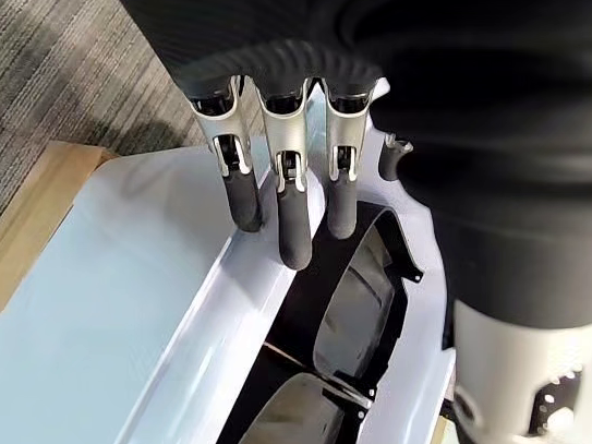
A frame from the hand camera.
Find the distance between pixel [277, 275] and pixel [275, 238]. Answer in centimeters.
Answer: 1.6 cm
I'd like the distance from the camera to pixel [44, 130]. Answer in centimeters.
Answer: 48.3 cm
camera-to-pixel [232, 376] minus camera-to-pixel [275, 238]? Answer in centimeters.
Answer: -2.1 cm
